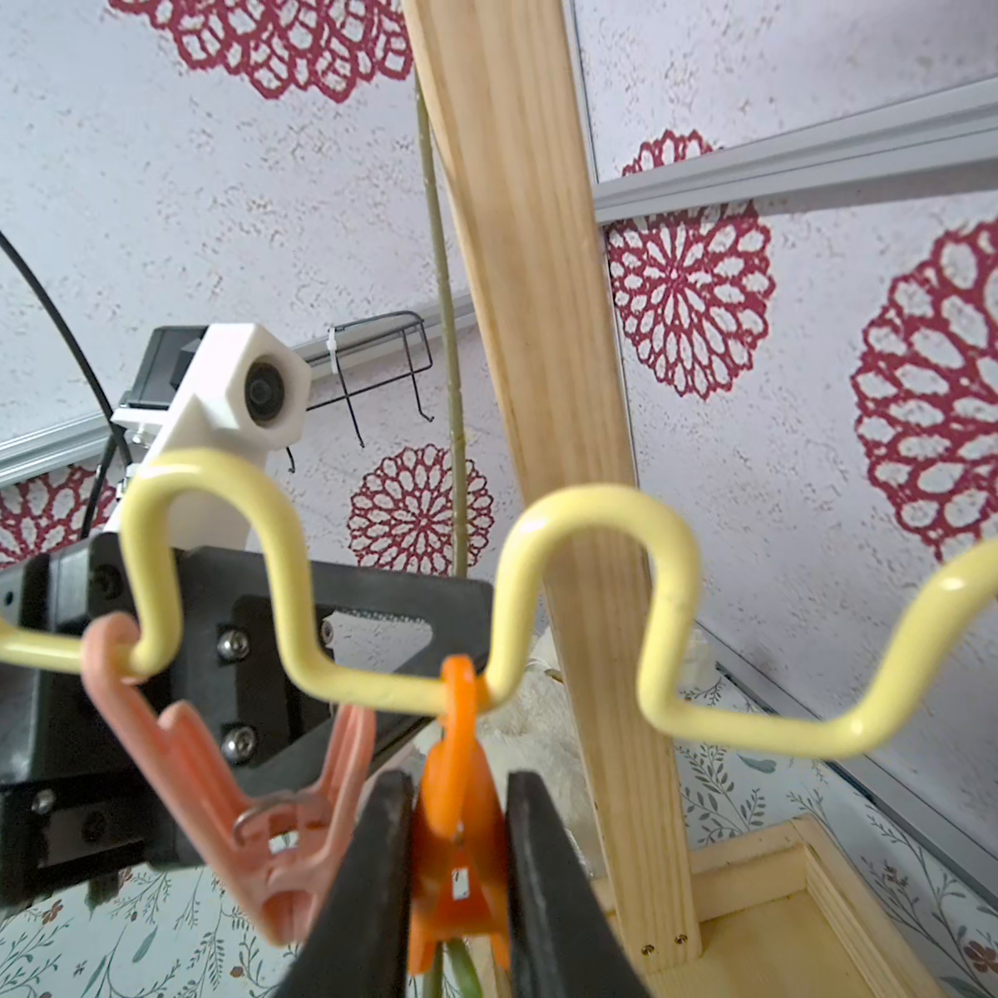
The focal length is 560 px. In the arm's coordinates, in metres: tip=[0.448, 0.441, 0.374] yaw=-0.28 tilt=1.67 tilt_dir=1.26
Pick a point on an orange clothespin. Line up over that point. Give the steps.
Orange clothespin: at (458, 845)
Where the gripper would land: (462, 807)
Gap right in the image ~ 0.000 m
Gap up in the image ~ -0.011 m
Image right, in the arm's axes = (cos(yaw), sin(yaw)) = (cos(-0.28), sin(-0.28)) = (0.961, -0.276)
Image up, in the arm's axes = (-sin(yaw), cos(yaw)) = (0.276, 0.961)
Move = gap right * image right + gap up * image up = 0.000 * (0.961, -0.276) + (-0.011) * (0.276, 0.961) = (-0.003, -0.011) m
Goal = tip + move = (0.448, 0.441) + (-0.003, -0.011) = (0.445, 0.430) m
Distance to move = sqrt((-0.003)**2 + (-0.011)**2) = 0.011 m
Lined up before the move (within 0.02 m)? 0.011 < 0.02, so yes
